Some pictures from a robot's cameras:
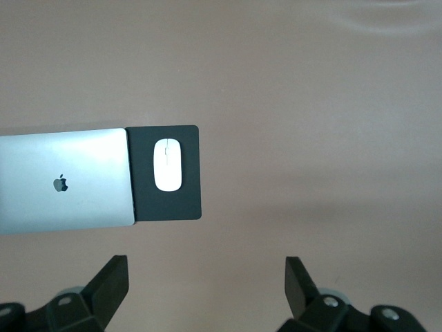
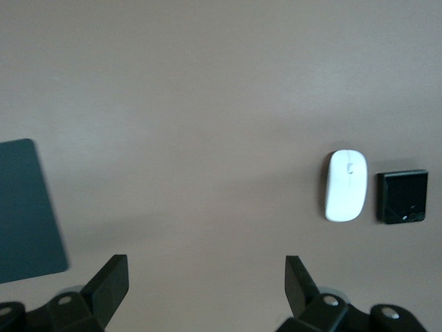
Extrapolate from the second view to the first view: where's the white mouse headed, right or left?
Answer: left
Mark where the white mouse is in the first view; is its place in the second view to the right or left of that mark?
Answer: right
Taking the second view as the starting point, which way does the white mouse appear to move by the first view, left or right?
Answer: left
